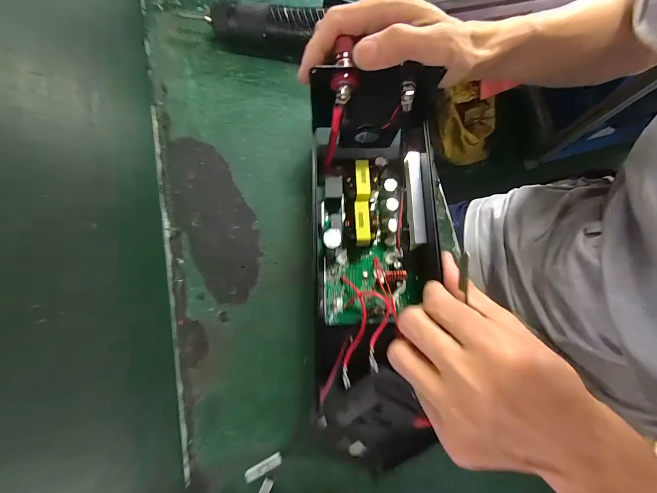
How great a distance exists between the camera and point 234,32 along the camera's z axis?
0.303 meters

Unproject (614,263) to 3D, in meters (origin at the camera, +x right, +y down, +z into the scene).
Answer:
(0.271, 0.016, 0.267)

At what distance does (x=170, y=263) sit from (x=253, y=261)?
0.264ft

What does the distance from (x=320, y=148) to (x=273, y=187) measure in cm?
6.2

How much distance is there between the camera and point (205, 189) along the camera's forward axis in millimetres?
282

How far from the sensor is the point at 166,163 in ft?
0.952

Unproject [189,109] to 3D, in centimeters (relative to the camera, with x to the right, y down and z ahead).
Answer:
(-14.9, -14.6, 30.1)

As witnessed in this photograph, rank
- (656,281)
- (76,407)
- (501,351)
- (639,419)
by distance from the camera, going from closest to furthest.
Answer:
1. (501,351)
2. (656,281)
3. (639,419)
4. (76,407)

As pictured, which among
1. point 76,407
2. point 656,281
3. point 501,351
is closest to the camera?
point 501,351

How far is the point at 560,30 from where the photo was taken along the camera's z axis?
0.246m

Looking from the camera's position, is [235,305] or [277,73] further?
[277,73]

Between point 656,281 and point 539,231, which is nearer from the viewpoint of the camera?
point 656,281

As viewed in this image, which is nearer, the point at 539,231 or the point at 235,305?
the point at 235,305

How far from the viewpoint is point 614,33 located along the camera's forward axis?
0.260 metres

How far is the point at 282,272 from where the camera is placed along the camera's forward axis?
270 mm

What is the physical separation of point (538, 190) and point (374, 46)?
332 mm

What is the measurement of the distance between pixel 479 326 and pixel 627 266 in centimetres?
22.0

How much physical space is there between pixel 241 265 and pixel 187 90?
0.204m

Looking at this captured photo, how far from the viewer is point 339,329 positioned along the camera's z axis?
25.7 centimetres

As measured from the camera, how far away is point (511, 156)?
42.21 inches

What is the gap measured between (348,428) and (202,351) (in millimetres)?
141

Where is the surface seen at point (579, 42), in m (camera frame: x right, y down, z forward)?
(0.230, -0.186, 0.258)

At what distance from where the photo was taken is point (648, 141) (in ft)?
0.788
